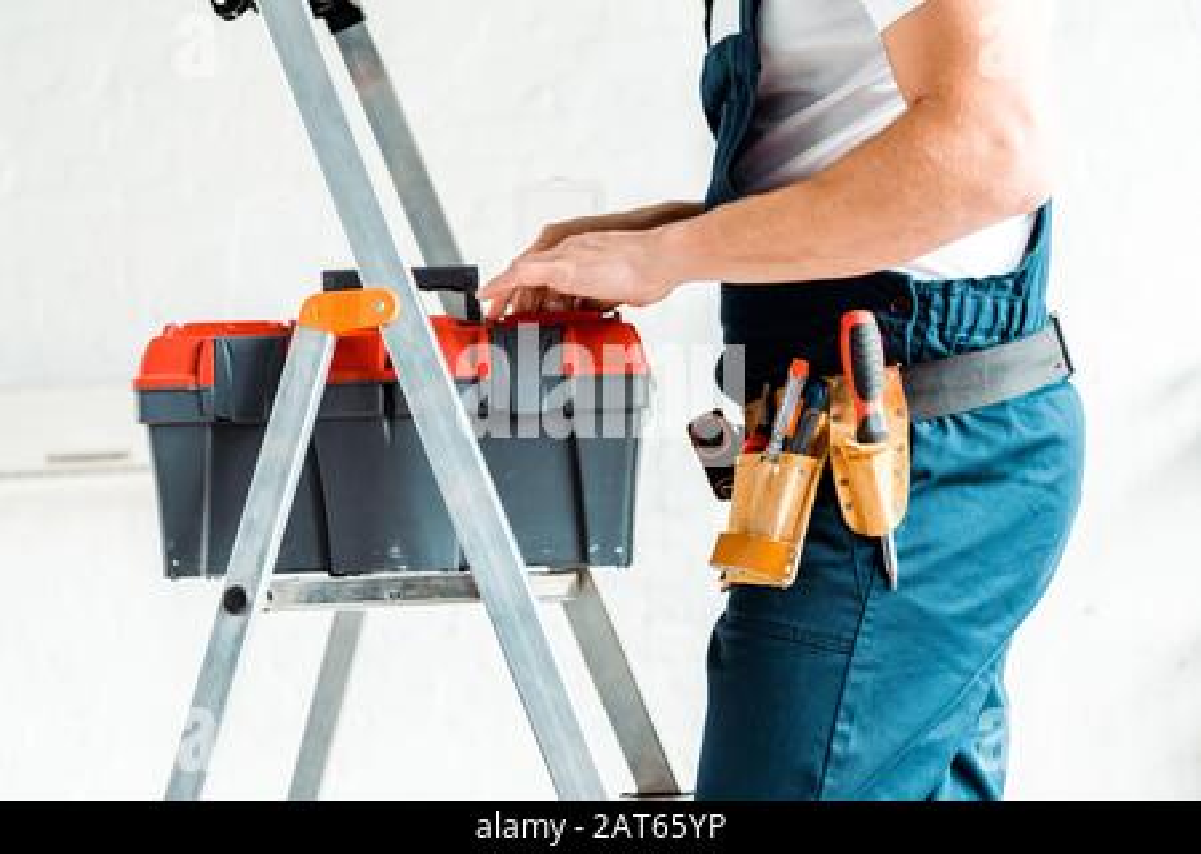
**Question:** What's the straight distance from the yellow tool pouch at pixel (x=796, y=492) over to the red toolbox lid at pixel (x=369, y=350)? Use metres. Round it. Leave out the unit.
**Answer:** 0.4

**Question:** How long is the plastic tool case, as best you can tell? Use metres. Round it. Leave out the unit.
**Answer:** 0.4

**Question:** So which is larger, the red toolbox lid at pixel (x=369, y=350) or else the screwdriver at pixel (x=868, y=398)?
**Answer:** red toolbox lid

